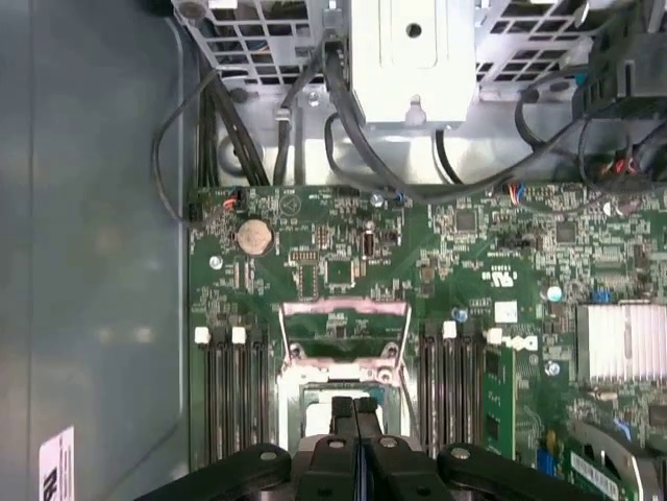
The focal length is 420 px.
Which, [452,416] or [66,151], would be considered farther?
[452,416]

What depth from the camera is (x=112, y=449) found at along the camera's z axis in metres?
0.164

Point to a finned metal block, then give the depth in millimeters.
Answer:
[623,340], 227 millimeters

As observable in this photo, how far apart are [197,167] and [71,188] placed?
124 millimetres

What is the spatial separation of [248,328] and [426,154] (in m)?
0.148

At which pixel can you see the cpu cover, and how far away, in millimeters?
(315, 308), 239 millimeters

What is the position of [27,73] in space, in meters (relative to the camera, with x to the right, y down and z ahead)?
(-0.085, -0.051, 0.114)

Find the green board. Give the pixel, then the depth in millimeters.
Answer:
(469,262), 240 millimeters

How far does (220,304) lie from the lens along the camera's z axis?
242 millimetres

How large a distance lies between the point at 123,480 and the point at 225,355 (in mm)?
80

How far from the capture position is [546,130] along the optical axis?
0.254 m

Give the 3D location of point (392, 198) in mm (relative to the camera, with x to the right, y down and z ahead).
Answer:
(36, -33, 240)

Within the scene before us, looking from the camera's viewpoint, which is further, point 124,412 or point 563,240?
point 563,240

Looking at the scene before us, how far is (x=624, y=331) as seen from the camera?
0.227m

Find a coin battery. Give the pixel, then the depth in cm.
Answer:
(254, 236), 23.6 cm

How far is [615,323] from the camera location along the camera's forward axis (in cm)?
22.8

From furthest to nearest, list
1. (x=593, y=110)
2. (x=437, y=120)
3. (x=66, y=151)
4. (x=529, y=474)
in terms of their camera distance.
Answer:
(x=593, y=110) → (x=437, y=120) → (x=66, y=151) → (x=529, y=474)

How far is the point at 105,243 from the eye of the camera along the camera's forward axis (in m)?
0.159

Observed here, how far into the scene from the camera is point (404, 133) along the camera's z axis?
0.254m

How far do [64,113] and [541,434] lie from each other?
0.277 m

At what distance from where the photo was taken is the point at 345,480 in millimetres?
92
